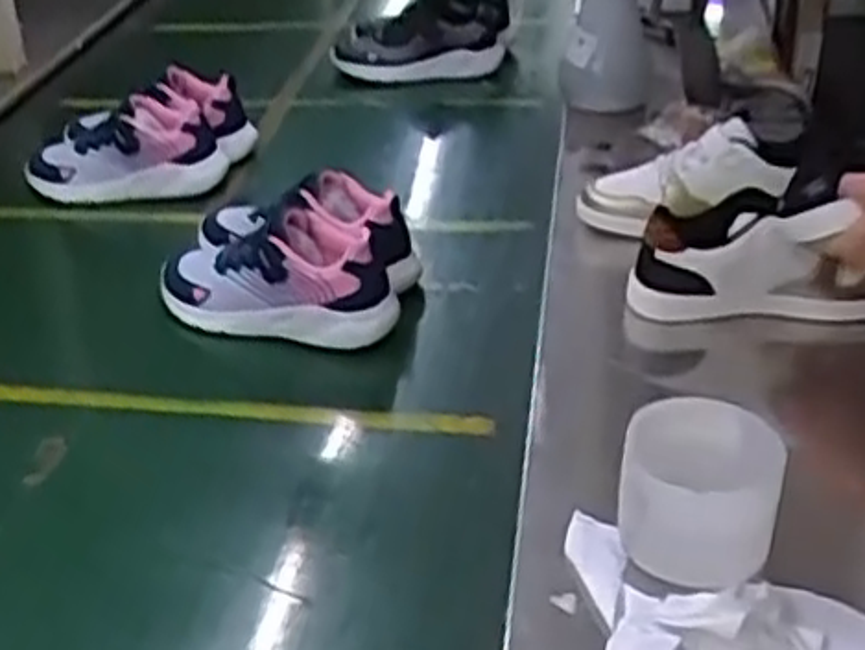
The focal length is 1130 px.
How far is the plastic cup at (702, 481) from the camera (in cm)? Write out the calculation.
Edges: (700, 396), (700, 589)
Real size ≈ 12.6 cm
Apparent size = 589 - 396 = 193 px
Depth = focal length · real size / apparent size = 1130 · 12.6 / 193 = 73.8 cm
